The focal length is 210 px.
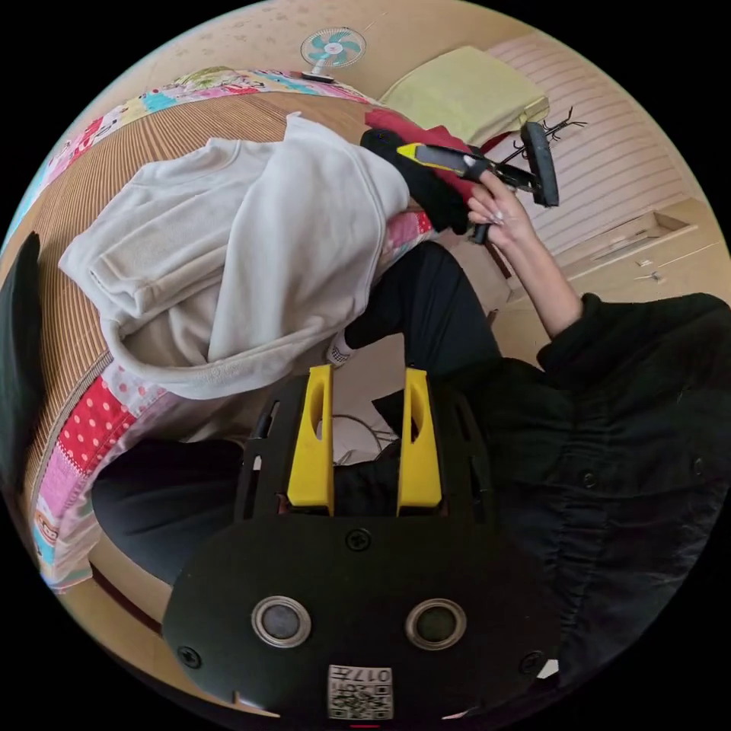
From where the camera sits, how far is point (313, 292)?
26.5cm

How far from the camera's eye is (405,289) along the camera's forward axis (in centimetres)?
45.3

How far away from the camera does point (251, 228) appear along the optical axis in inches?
7.67

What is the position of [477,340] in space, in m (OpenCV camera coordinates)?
(0.213, -0.064, 0.388)

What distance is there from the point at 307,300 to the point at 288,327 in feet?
0.144

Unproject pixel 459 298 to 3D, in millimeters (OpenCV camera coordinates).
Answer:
(186, -152, 401)

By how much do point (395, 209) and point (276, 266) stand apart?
0.235 m

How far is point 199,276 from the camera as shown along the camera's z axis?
0.531 feet

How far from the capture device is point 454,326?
1.301 feet

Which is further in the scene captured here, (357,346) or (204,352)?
(357,346)

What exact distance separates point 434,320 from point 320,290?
237mm

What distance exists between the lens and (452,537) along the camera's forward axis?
0.046 meters

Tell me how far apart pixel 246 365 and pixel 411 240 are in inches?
15.72

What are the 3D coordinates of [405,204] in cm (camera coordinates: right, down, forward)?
(6.6, -29.6, 30.7)

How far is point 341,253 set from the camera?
268mm

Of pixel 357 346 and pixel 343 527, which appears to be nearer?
pixel 343 527

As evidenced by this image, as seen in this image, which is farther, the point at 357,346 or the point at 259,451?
the point at 357,346

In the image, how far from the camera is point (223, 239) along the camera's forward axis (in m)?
0.178

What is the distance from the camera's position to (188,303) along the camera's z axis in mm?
162

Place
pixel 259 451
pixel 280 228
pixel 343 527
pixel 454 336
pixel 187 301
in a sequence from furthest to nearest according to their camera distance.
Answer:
pixel 454 336 > pixel 280 228 > pixel 187 301 > pixel 259 451 > pixel 343 527

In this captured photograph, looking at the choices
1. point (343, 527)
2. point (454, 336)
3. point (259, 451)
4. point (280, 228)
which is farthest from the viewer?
point (454, 336)

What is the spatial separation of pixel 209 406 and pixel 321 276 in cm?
28.1

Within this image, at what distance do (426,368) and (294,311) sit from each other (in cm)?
27.3
